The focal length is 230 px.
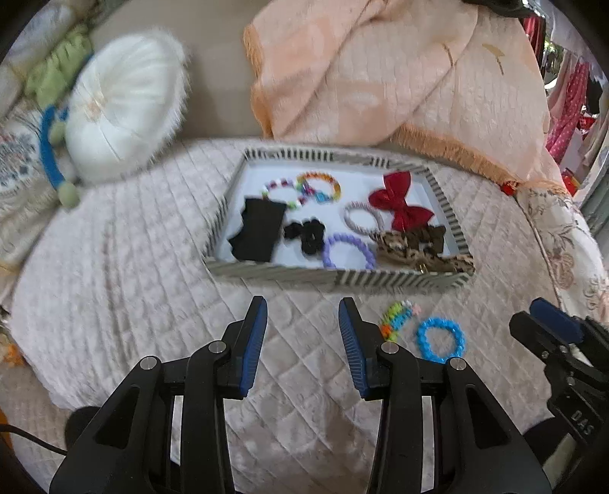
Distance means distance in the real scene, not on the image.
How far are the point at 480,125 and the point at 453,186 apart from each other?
0.17 meters

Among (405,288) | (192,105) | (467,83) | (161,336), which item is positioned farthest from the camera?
(192,105)

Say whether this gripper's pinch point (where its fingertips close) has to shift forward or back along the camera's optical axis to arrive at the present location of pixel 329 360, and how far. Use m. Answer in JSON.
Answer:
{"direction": "forward", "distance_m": 0.077}

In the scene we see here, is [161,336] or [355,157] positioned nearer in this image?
[161,336]

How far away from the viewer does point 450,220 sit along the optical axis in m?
0.30

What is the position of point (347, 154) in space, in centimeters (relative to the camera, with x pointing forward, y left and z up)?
(36.4, -7.7, 15.9)

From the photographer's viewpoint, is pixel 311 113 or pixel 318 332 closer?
pixel 318 332

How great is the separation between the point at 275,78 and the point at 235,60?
0.446 ft

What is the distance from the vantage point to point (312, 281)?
25.1cm

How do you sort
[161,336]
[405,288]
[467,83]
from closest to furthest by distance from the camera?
[161,336]
[405,288]
[467,83]

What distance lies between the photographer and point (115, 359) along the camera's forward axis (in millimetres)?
184

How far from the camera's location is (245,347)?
0.08 meters

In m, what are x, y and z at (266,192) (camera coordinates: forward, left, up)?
(0.340, 0.052, 0.084)

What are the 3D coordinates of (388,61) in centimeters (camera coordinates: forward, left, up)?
(31.7, -16.6, 35.8)

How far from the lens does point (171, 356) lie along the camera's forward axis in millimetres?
197

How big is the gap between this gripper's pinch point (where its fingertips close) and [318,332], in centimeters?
11.0

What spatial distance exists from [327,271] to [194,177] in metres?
0.31

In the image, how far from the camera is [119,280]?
24.8 centimetres

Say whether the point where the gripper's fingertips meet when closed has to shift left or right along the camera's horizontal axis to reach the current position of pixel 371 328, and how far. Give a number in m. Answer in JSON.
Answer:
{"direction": "right", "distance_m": 0.029}

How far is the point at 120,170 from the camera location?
0.36m

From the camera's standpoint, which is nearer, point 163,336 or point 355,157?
point 163,336

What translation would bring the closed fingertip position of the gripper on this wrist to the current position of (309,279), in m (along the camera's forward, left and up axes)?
(0.119, -0.009, 0.003)

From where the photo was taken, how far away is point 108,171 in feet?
1.17

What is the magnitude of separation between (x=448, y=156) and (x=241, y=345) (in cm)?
54.7

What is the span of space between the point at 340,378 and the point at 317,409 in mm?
38

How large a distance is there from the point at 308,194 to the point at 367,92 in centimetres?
24.6

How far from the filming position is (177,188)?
36.5 centimetres
